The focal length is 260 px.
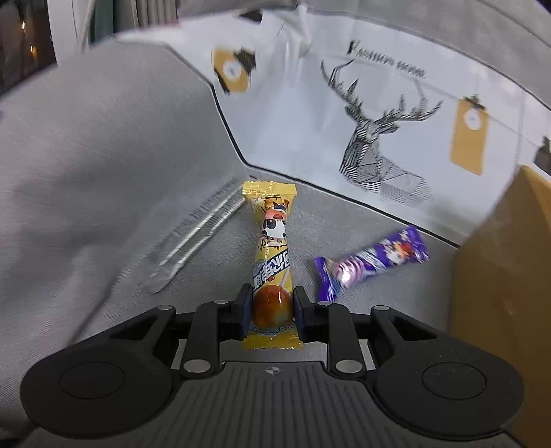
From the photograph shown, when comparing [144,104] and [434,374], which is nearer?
[434,374]

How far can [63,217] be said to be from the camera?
0.441 feet

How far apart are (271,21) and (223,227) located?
0.338m

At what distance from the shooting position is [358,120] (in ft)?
1.058

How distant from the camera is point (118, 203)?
7.07 inches

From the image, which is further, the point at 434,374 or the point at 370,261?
the point at 370,261

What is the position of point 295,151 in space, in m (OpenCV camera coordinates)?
(0.028, -0.101, 0.320)

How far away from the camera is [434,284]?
22.0 cm

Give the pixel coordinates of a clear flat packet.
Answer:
[196, 238]

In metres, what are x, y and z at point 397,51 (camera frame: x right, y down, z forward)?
(0.191, -0.278, 0.293)

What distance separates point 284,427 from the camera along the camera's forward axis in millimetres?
39

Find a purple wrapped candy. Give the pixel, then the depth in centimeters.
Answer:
(372,264), 20.8 centimeters

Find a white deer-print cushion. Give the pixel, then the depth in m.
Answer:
[372,138], 0.316 m

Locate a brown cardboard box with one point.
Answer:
[499, 276]

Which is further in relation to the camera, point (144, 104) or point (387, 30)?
point (387, 30)

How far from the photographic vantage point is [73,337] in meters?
0.149

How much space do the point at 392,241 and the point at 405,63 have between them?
291mm

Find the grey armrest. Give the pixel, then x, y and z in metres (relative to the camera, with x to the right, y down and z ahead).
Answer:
(86, 172), at (-0.132, -0.041, 0.143)

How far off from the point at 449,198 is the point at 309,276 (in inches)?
8.86

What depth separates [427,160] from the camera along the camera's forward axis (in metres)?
0.301

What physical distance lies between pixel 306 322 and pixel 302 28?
0.424 metres

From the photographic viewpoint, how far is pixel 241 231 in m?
0.248
